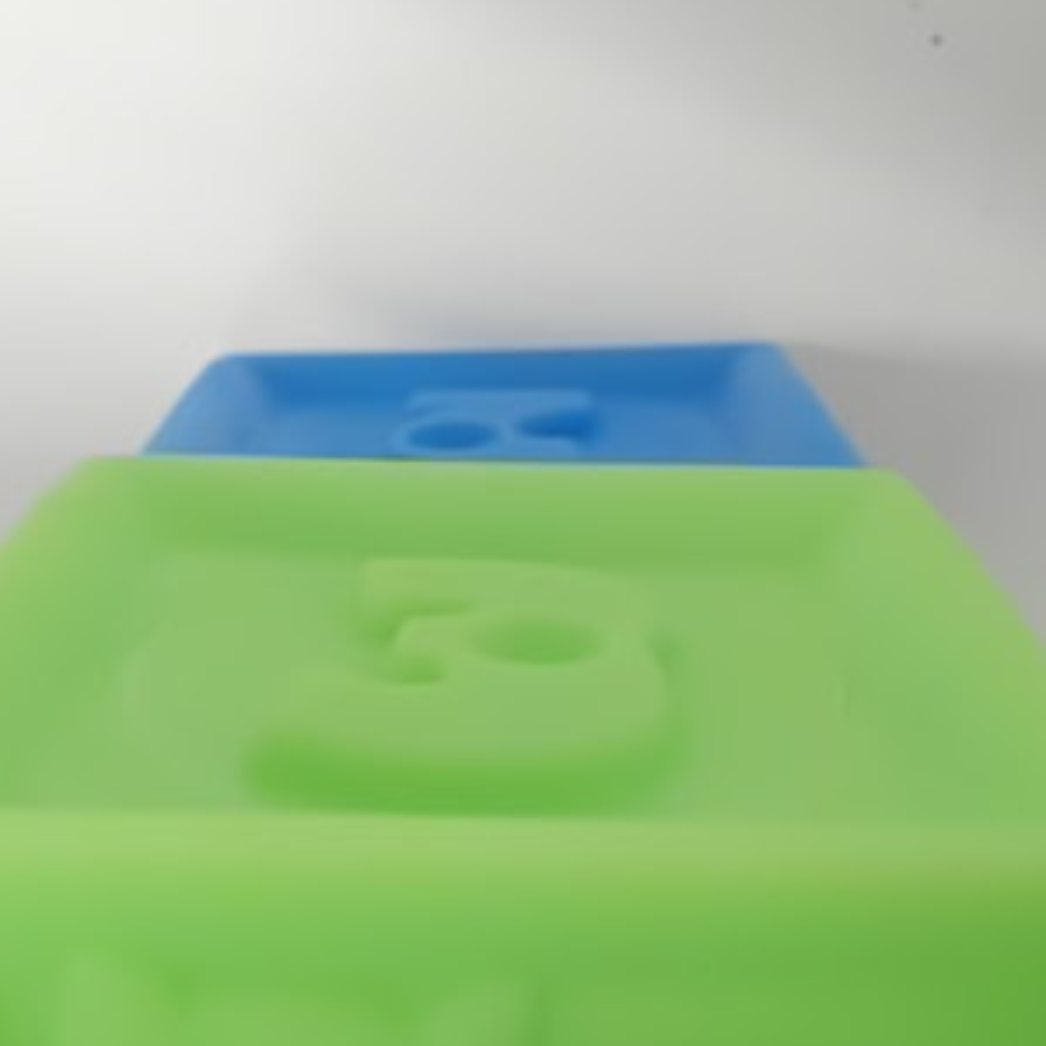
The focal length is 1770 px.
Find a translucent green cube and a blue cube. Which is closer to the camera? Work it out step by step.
Translucent green cube: pixel (372, 918), depth ~ 6.9 cm
Blue cube: pixel (683, 404), depth ~ 15.1 cm
Comparison: 6.9 < 15.1
Closer to the camera: translucent green cube
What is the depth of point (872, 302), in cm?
16.5
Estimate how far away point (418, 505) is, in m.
0.101
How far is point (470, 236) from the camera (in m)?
0.164
